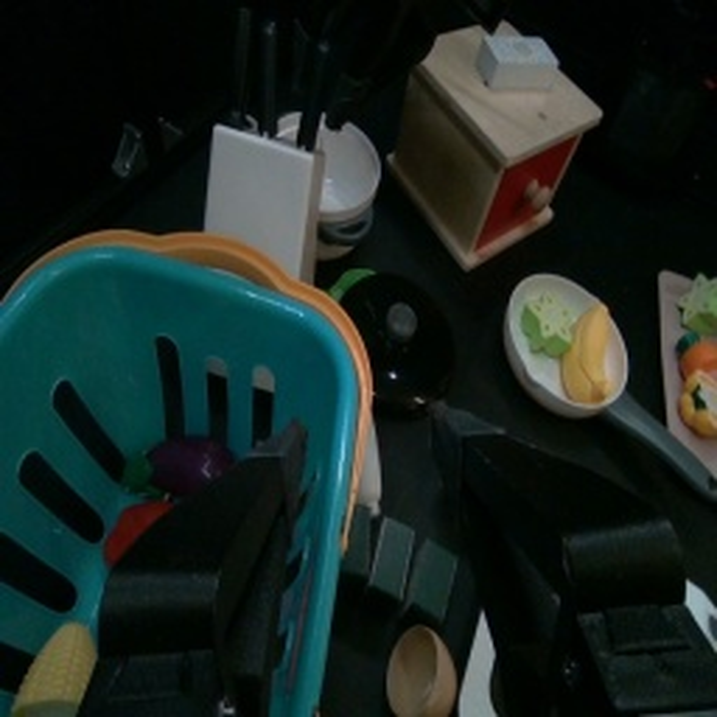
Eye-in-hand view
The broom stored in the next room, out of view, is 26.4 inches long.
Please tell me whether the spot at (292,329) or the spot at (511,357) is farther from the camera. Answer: the spot at (511,357)
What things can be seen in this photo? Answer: There are nested baskets holding toy vegetables, a dark lidded pot, a pan with toy food, a tray of toy food, a wooden box with a red front, a white knife block, a white bowl, a small wooden bowl and black gripper jaws.
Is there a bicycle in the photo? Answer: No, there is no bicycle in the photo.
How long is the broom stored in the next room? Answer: 26.4 inches
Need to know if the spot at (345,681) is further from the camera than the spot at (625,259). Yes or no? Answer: no
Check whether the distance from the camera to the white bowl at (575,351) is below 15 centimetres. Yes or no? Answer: no
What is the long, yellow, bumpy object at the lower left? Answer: It is a toy ear of corn.
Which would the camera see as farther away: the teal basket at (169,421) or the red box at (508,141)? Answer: the red box
